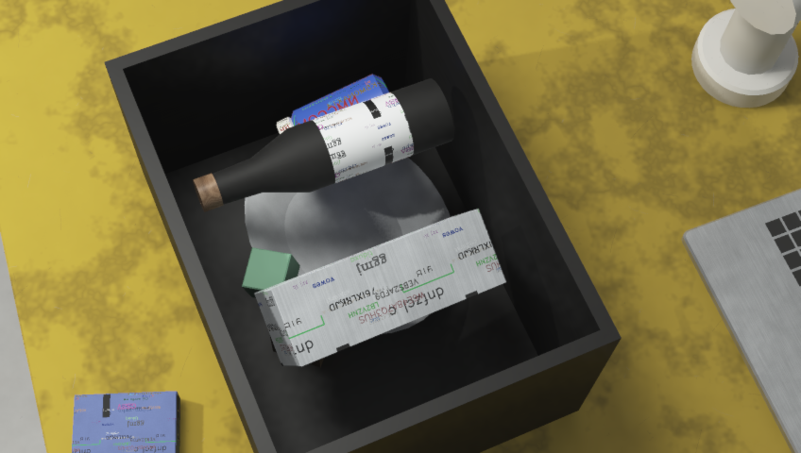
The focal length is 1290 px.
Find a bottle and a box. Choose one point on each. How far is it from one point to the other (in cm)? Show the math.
Bottle: at (337, 146), depth ≈ 112.2 cm
Box: at (380, 289), depth ≈ 108.4 cm
Offset across the image ≈ 12.7 cm
Depth offset = 112.2 − 108.4 = 3.8 cm
Distance = √(offset across the image² + depth offset²) = √(12.7² + 3.8²) = 13.3 cm
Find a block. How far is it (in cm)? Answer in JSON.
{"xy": [268, 270], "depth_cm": 114.0}
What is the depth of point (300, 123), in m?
1.196
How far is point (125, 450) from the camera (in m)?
1.182
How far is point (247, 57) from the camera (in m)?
1.188
